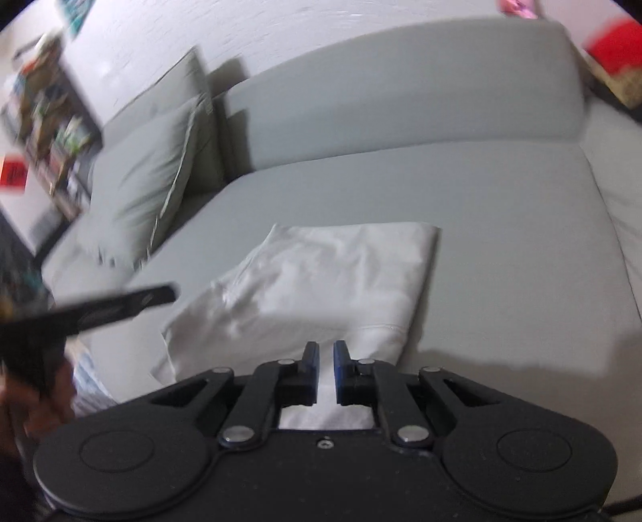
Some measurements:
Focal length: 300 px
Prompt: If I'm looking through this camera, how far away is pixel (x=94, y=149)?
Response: 123.7 centimeters.

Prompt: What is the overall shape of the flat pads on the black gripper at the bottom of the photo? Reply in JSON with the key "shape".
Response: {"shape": "round"}

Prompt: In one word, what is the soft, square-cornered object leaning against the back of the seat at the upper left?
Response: Pillow

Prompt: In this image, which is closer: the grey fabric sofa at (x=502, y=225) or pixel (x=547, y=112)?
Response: The grey fabric sofa at (x=502, y=225).

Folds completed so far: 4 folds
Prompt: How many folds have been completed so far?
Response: So far, 4 folds have been completed.

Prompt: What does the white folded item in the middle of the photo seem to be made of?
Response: Cloth or fabric

